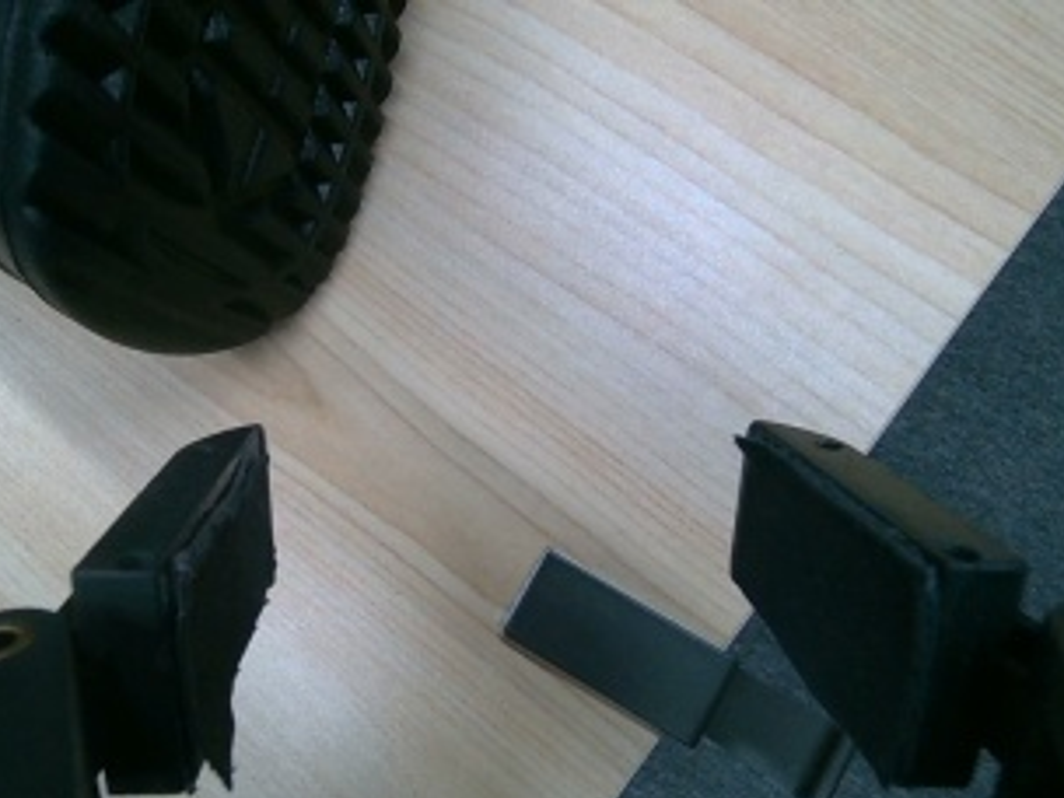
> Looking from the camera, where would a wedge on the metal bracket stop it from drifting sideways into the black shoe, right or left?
left
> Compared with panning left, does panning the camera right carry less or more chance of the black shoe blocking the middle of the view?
less
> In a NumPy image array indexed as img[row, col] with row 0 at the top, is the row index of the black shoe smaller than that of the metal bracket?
yes
